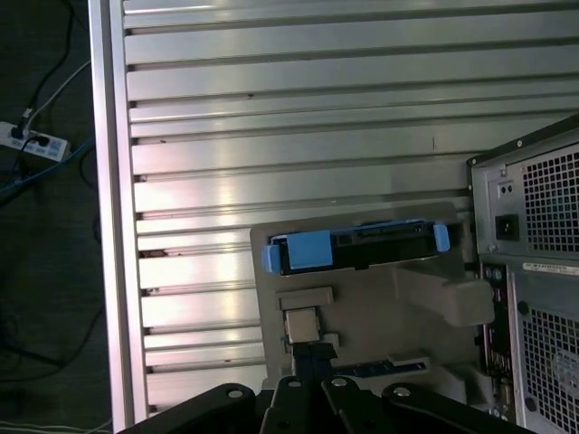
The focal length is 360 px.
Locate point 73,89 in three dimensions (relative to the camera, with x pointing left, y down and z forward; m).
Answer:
(0.733, -0.453, 1.217)

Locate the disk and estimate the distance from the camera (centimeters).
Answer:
(353, 250), 22.3 centimeters

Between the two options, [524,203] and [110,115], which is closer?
[524,203]

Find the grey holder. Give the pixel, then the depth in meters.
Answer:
(398, 313), 0.369 meters

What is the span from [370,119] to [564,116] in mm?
216

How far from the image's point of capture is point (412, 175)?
0.38 m

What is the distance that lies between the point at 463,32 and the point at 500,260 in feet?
0.83

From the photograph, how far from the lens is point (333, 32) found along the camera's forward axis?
1.275 ft

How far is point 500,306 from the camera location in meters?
0.34

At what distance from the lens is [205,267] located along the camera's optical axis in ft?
1.23

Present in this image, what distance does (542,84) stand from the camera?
0.39 m

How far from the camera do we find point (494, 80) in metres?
0.39

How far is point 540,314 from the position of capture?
0.29 m

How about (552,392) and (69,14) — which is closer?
(552,392)

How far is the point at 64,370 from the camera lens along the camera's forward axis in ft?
3.83

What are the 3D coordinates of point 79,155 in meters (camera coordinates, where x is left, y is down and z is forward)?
(0.703, -0.223, 1.201)

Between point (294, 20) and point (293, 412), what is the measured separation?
1.310ft

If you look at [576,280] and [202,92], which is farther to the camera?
[202,92]

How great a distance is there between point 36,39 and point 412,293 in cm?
150.0
